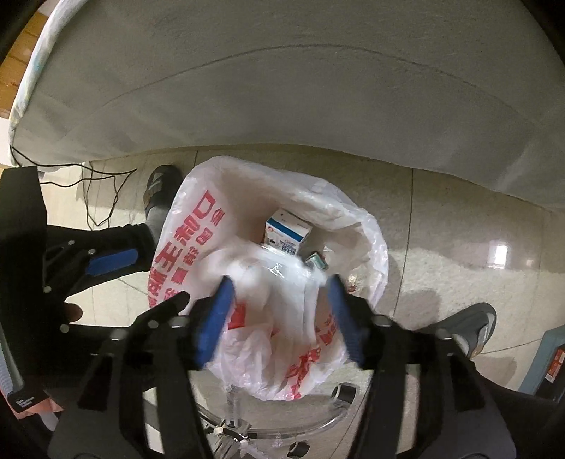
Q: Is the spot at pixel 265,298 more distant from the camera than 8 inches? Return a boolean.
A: True
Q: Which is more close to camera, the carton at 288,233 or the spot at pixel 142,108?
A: The spot at pixel 142,108.
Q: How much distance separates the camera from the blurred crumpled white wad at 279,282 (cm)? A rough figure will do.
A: 37 centimeters.
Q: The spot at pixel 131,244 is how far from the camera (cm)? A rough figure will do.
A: 31 centimeters.
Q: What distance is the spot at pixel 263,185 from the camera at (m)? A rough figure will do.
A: 0.22 meters.
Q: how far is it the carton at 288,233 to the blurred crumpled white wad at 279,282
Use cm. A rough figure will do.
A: 9 centimeters.
